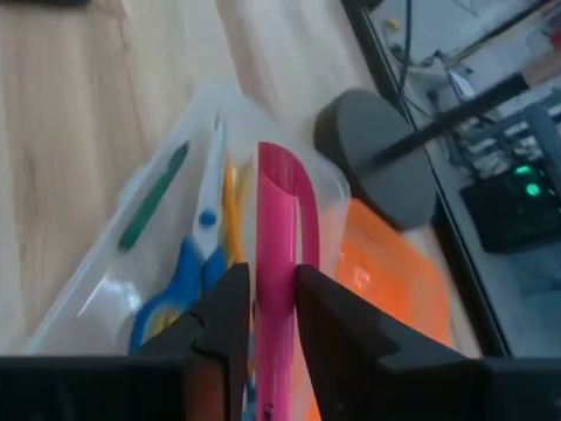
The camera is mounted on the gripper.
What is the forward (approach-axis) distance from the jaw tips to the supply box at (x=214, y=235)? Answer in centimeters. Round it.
11 centimeters
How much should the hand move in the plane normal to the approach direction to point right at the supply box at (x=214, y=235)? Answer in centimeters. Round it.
left 2 centimeters / down 3 centimeters
